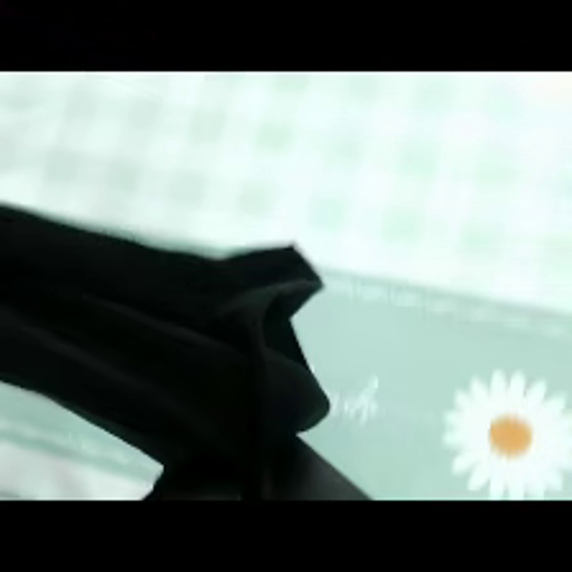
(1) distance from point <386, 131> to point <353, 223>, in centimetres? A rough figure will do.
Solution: roughly 11 cm
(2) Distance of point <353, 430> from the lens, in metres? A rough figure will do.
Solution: Approximately 0.58 m.
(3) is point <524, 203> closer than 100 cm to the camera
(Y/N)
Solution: Y.
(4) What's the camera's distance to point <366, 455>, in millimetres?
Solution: The depth is 574 mm.
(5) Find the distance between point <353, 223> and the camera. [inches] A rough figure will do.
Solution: The depth is 25 in.
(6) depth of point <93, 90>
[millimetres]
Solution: Maybe 709 mm.
